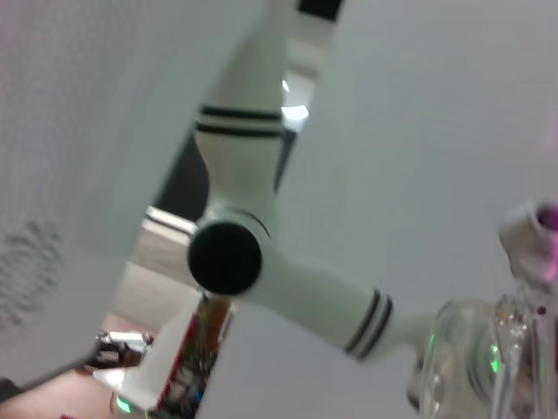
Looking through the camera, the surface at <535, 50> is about 68.0 centimetres away.
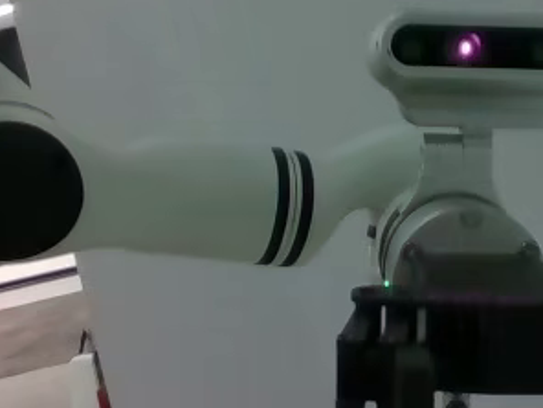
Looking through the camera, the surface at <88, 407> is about 180.4 centimetres away.
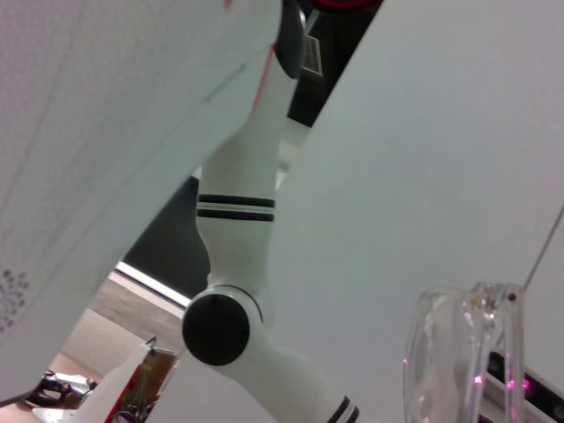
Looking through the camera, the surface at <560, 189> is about 71.1 centimetres away.
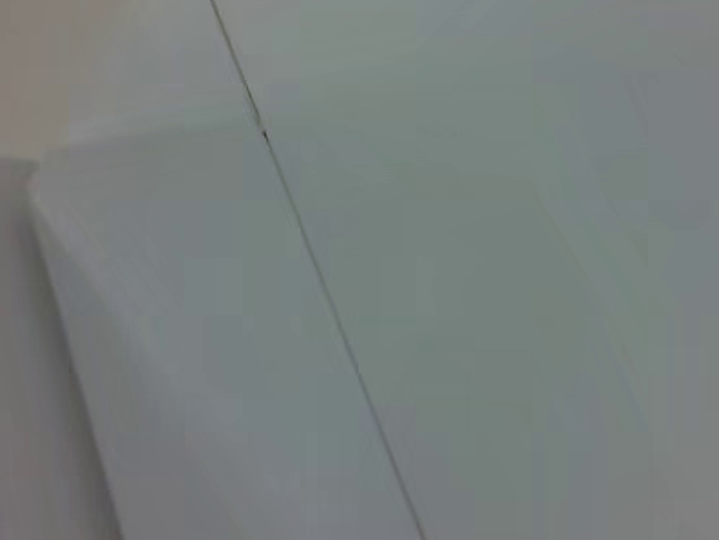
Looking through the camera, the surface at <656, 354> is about 49.4 centimetres away.
